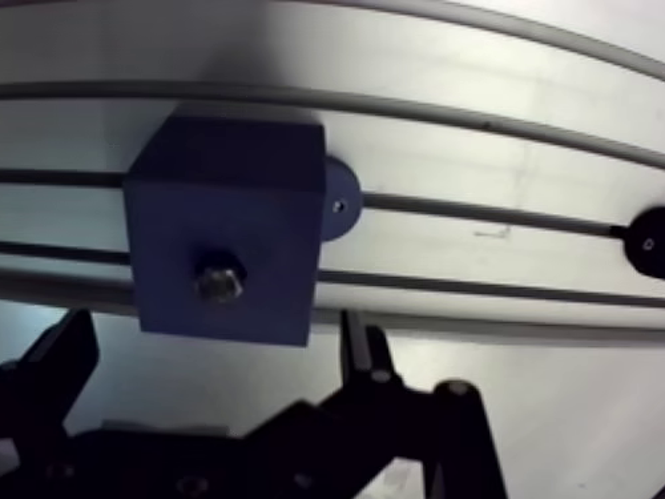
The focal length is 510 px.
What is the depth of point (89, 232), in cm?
26.9
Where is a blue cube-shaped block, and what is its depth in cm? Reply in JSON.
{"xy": [225, 176], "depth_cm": 18.2}
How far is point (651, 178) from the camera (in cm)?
24.0
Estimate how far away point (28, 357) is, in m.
0.131
